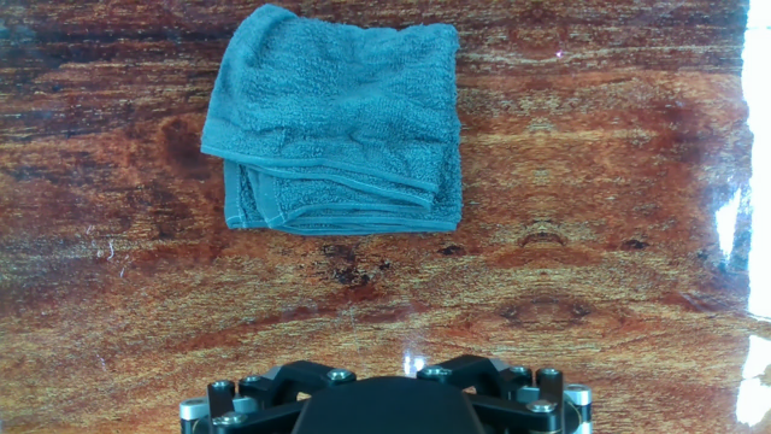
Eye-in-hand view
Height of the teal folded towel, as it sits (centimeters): 5
